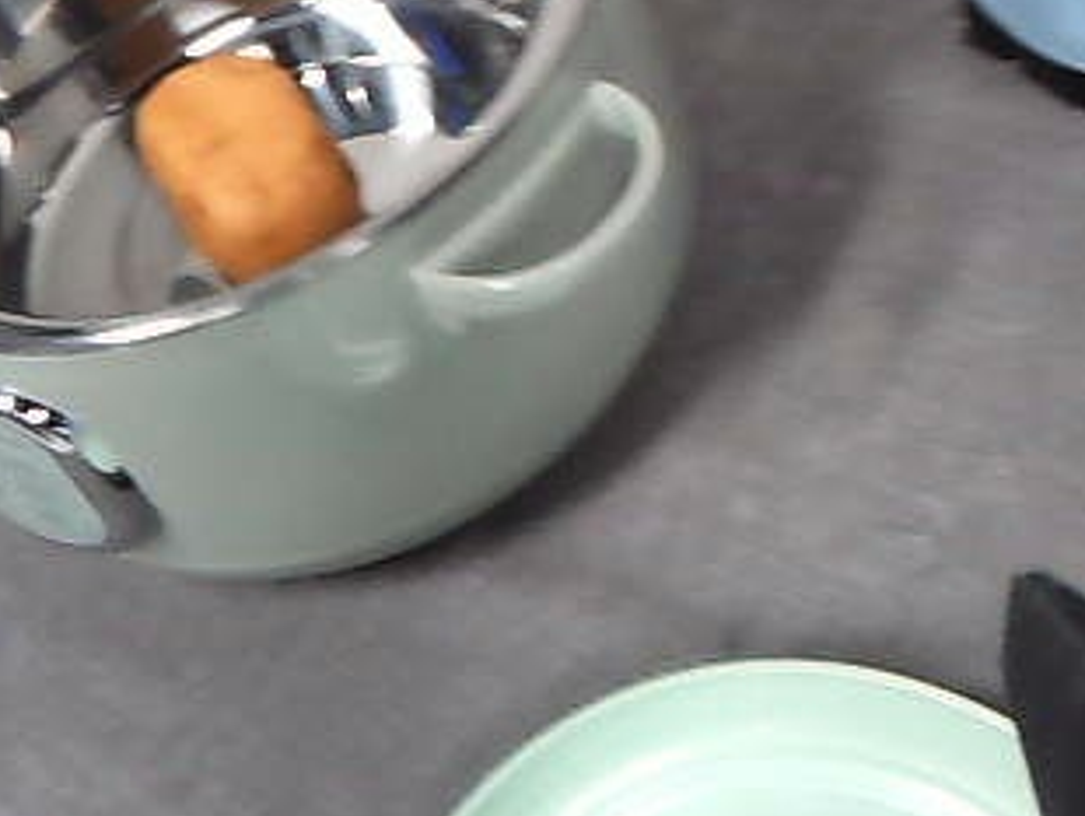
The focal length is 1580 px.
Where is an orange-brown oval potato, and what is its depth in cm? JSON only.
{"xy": [246, 166], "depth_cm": 44.9}
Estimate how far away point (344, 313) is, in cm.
37.2
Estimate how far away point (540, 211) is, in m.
0.39
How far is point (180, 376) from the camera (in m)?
0.38
